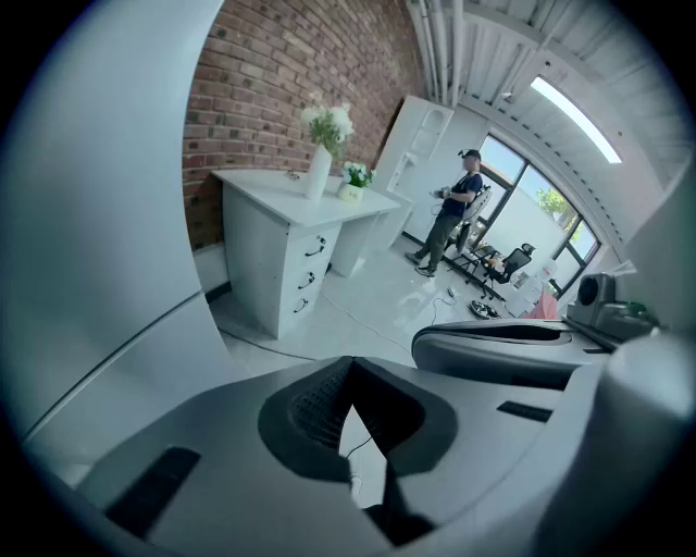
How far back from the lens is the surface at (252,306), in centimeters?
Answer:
Close to 84.5 cm.
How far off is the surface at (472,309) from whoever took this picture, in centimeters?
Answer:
190.4 cm from the camera.
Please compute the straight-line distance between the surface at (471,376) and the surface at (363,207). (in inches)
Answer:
Estimated: 31.9 in.
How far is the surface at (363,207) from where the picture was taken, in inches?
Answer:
Somewhere near 30.4 in.
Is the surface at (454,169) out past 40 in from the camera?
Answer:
Yes
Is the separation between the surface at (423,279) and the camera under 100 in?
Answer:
Yes
